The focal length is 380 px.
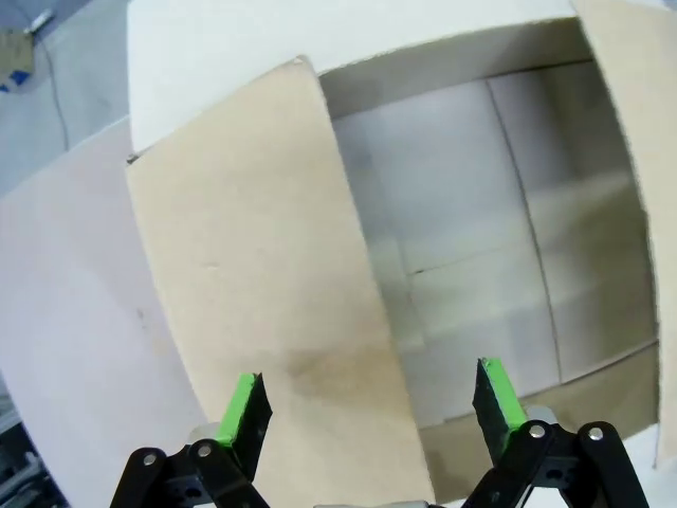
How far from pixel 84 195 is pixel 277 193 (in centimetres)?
27.2

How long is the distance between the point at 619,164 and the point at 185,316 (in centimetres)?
32.6

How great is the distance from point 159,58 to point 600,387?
393 mm

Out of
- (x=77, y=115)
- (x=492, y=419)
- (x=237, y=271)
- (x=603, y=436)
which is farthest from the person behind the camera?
(x=77, y=115)

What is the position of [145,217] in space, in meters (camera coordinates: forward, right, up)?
(0.184, -0.101, 0.022)

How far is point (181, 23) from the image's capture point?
7.46 inches

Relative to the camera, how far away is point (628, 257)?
0.820 feet

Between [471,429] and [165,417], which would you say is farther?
[165,417]

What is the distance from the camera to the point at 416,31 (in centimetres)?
16.5

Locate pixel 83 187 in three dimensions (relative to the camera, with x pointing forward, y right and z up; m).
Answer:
(0.304, -0.242, 0.068)

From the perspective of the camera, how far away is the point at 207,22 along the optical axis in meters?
0.186

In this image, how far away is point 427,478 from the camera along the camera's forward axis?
142 mm

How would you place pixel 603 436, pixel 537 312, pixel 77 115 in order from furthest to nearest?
pixel 77 115, pixel 537 312, pixel 603 436

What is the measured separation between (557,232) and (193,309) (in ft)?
0.831

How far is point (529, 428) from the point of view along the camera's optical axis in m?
0.090

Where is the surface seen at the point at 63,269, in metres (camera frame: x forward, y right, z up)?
(0.319, -0.277, -0.010)

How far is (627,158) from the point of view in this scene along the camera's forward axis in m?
0.241

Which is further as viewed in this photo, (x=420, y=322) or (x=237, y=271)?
(x=420, y=322)

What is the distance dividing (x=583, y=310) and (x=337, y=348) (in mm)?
225

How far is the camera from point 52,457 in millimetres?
373

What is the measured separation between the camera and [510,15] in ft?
0.514

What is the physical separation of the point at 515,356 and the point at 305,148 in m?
0.235

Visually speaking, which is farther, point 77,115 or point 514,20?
point 77,115
